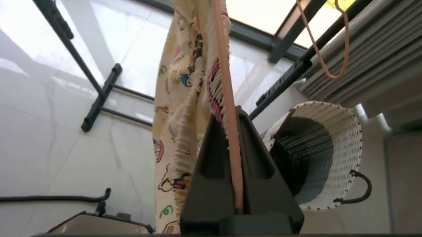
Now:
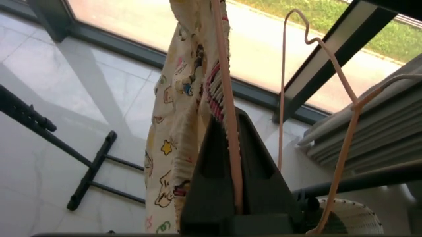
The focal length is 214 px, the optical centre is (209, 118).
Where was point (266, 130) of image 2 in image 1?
[262, 69]
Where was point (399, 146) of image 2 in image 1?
[380, 72]
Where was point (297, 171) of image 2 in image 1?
[289, 103]
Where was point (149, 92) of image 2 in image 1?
[150, 30]
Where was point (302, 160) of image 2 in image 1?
[294, 95]
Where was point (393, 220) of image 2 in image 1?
[368, 146]
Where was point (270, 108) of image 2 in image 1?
[266, 48]
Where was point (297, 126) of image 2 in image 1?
[288, 65]
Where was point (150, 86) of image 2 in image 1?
[150, 25]
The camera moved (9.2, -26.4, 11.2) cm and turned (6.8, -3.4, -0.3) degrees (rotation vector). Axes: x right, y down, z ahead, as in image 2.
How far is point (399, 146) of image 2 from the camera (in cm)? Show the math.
In image 1: (380, 72)
Lens distortion: too large to triangulate
Estimated depth ≈ 107.4 cm
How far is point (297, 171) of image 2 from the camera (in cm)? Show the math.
In image 1: (289, 103)
Lens distortion: small
Without the rotation = (289, 103) rotated by (-6.8, 3.4, 0.3) degrees = (304, 129)
Shift in y = 129 - 171 = -42 px
Pixels from centre = 129 - 118 = 11 px
Depth = (focal length * move down - pixels from centre * move ahead) / shift = (214 * (-26.4) - 11 * 11.2) / (-42) = (-5649.6 - 123.2) / (-42) = -5772.8 / (-42) = 137.4 cm
